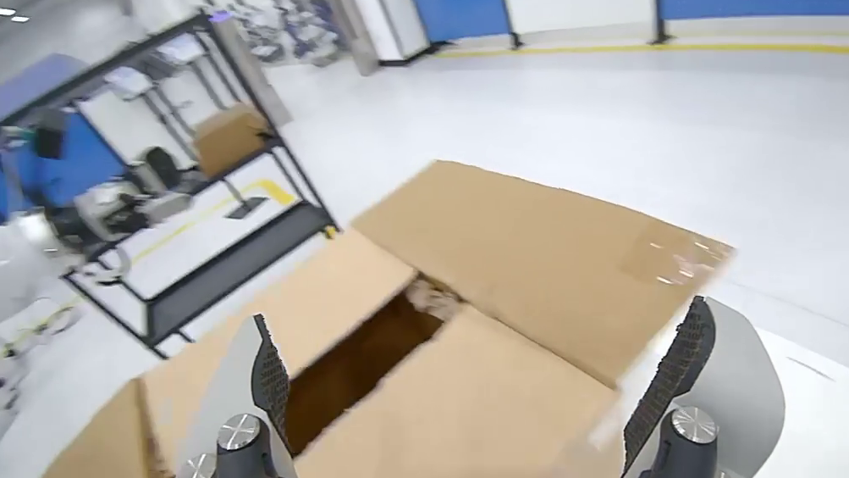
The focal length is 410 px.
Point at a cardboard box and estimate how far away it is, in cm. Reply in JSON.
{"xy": [228, 136], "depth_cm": 129.9}
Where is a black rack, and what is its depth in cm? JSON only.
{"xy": [304, 219], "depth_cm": 159.3}
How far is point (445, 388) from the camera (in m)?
0.238
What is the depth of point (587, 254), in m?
0.268
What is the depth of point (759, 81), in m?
1.818
